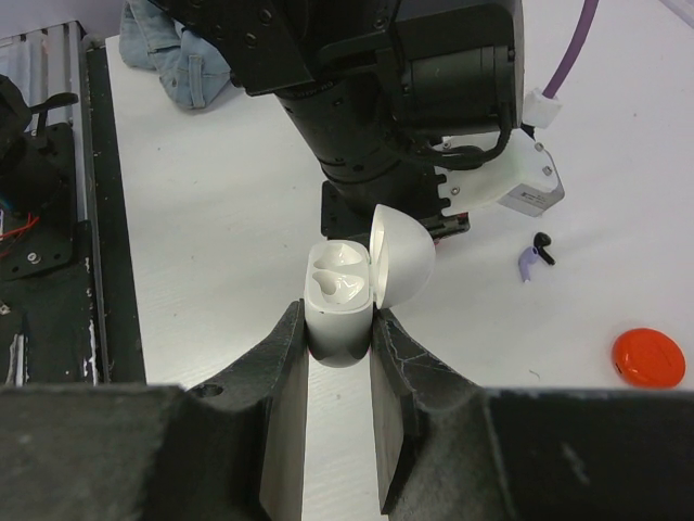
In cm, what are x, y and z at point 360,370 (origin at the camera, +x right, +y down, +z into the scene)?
(1.1, 9.0, 35.1)

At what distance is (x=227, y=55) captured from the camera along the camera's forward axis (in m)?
0.174

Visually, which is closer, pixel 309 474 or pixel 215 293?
pixel 309 474

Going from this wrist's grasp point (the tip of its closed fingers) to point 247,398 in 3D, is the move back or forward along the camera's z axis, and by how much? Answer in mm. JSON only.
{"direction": "back", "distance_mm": 79}

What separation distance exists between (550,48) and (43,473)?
61.9 centimetres

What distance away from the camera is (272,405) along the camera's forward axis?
0.223 feet

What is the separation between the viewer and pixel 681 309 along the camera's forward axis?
0.356 meters

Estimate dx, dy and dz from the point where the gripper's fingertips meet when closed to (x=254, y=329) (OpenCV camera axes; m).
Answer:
(-0.080, 0.043, 0.225)

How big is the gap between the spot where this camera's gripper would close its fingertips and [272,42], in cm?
10.7

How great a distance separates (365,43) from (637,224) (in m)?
0.354

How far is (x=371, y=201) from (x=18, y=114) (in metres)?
0.333

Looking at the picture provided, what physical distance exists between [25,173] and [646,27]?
720mm

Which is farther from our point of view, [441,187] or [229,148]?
[229,148]

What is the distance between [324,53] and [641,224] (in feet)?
1.201

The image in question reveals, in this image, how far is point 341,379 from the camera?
0.349 metres

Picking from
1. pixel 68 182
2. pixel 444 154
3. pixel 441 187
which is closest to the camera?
pixel 444 154

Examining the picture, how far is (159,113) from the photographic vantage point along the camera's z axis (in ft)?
1.661

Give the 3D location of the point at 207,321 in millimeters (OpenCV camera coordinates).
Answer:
(-125, 54, 381)

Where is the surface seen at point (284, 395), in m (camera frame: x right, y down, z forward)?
(-0.012, 0.025, 0.080)

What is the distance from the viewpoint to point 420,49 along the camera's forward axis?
0.172 m

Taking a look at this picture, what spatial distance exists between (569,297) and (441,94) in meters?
0.263

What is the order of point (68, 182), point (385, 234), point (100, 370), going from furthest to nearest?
point (68, 182) > point (100, 370) > point (385, 234)

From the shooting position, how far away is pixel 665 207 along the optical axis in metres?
0.402

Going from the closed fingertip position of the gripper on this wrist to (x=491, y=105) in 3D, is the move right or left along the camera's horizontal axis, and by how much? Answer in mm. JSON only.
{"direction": "right", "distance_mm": 63}

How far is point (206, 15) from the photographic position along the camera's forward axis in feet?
0.526

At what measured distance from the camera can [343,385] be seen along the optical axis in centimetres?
34.6

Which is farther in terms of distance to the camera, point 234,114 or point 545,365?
point 234,114
